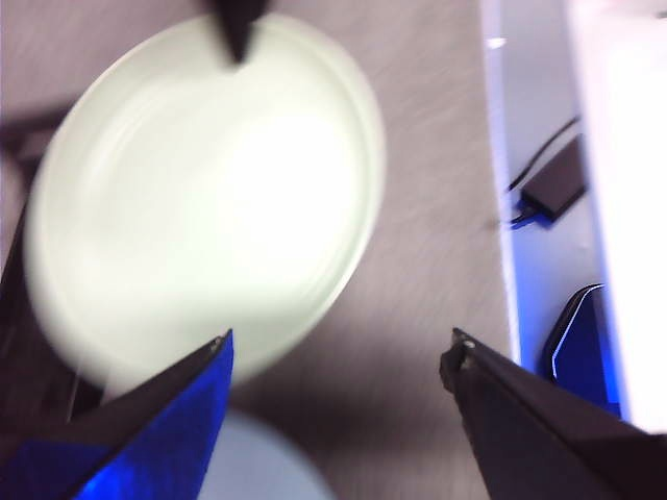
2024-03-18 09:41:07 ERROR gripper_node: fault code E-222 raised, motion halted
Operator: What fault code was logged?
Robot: The logged fault code was E-222.
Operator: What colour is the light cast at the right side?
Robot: The light there is blue.
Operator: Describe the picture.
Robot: A blurry close-up shows a pale round plate on a grey-brown surface, with dark gripper fingers at the bottom and a small black object with a cable on the right.
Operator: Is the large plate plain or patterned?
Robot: It looks plain.
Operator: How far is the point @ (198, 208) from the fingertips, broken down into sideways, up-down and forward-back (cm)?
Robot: 7.8cm left; 0.2cm up; 13.6cm forward
